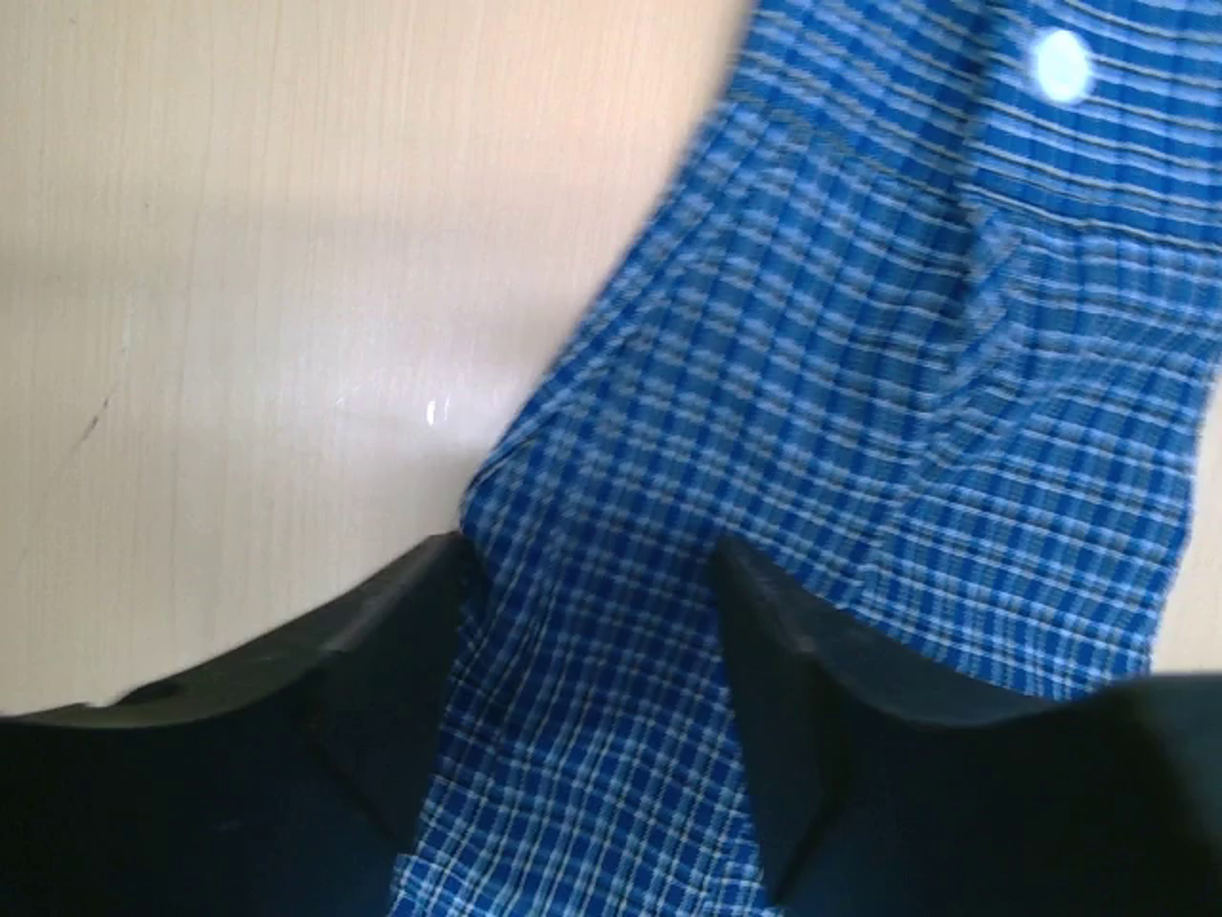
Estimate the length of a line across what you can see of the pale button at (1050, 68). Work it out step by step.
Real size ~ 1.2 cm
Edges: (1028, 68), (1093, 68)
Size in the image = 1093 - 1028 = 65 px
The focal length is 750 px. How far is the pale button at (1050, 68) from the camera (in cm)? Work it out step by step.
Distance = focal length * real size / size in the image = 750 * 1.2 / 65 = 13.8 cm
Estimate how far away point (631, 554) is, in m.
0.14
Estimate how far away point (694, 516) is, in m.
0.14
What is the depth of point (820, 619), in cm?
9.7
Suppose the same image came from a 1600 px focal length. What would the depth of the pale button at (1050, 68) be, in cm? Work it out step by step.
Distance = focal length * real size / size in the image = 1600 * 1.2 / 65 = 29.5 cm
